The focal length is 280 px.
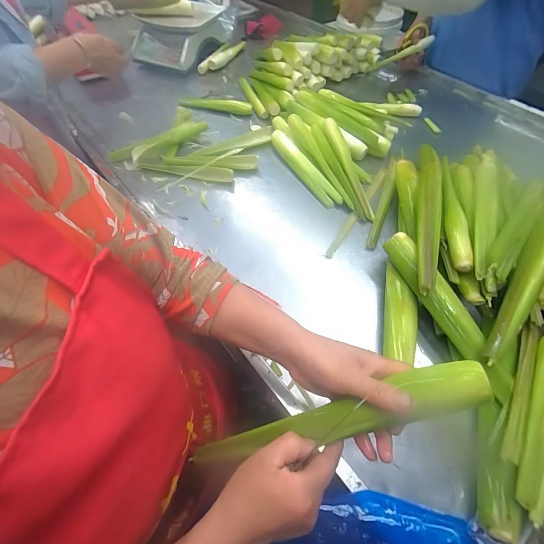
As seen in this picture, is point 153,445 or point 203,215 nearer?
point 153,445

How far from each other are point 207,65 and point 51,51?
19.25 inches

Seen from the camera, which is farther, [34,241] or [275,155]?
[275,155]

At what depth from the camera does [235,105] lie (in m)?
0.845

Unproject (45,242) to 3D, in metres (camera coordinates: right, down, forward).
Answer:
(-0.133, -0.017, 0.164)

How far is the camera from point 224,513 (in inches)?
9.43

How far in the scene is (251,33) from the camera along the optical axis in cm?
120.2

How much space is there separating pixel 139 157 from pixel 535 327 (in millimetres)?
908

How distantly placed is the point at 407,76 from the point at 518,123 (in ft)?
1.312

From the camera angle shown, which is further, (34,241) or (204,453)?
(204,453)

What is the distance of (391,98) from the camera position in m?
0.863

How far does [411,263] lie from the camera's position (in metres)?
0.484

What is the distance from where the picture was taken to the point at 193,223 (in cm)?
62.5

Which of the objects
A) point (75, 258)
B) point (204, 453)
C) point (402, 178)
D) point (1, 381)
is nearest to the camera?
point (1, 381)

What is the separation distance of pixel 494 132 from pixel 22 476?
1188 mm

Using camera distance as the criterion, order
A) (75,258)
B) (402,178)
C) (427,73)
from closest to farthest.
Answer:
1. (75,258)
2. (402,178)
3. (427,73)

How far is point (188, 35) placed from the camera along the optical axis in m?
0.911

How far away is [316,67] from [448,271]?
2.603 ft

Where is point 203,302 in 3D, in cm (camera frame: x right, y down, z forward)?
(-7.6, 3.3, 31.2)

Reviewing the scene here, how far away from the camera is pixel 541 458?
0.341 metres

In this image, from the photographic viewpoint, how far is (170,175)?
2.288ft

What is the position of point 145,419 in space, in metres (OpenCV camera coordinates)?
(-0.094, 0.110, 0.209)

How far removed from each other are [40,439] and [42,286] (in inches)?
3.19
